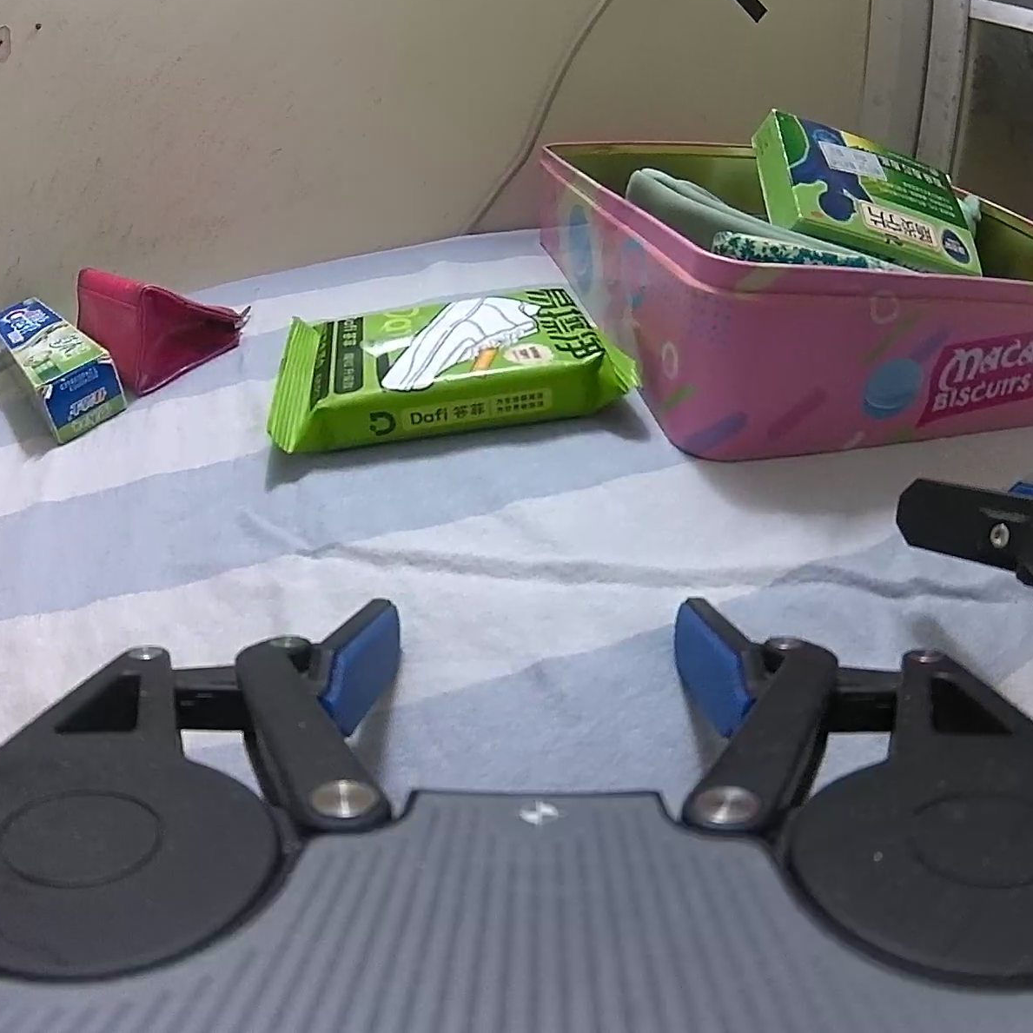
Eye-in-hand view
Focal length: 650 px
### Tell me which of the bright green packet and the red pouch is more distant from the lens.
the red pouch

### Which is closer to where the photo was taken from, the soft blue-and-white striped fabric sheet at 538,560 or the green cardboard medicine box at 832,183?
the soft blue-and-white striped fabric sheet

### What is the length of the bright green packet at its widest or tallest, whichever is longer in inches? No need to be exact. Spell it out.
five inches

